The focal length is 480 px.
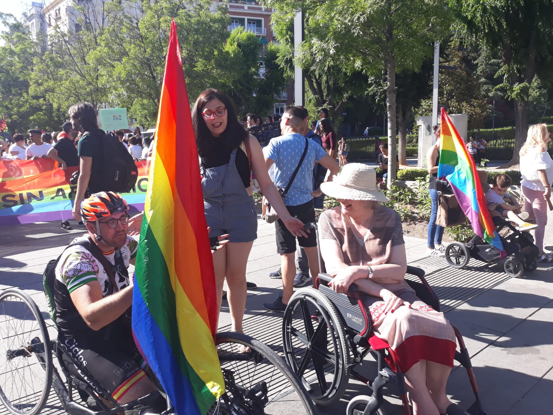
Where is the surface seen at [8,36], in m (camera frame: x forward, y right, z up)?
(33.44, -18.85, 12.00)

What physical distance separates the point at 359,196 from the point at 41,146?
929 cm

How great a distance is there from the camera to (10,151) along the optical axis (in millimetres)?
12516

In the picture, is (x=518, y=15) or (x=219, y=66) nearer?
(x=518, y=15)

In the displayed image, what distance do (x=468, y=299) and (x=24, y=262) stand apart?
5816 mm

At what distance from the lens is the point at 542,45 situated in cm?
1684

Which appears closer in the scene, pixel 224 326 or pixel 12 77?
pixel 224 326

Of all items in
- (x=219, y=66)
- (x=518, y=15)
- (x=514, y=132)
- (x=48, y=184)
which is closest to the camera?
(x=48, y=184)

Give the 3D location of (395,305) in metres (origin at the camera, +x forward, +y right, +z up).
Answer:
(2.73, 0.68, -0.56)

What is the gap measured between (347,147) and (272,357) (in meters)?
18.7

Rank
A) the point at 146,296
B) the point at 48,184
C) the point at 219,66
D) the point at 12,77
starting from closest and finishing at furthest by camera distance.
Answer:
the point at 146,296 → the point at 48,184 → the point at 219,66 → the point at 12,77

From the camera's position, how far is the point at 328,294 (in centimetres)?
307

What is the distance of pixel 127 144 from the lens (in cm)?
1464

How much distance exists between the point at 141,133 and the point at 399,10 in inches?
754

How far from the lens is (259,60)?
145 feet

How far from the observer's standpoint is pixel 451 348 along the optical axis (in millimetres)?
2549

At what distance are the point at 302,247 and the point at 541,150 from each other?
131 inches

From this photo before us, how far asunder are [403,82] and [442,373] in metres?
21.7

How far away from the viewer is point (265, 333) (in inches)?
163

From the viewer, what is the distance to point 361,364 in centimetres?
328

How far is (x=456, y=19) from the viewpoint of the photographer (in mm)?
11367

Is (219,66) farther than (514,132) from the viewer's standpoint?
No

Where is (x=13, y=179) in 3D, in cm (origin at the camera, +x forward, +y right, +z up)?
(884, -488, 52)
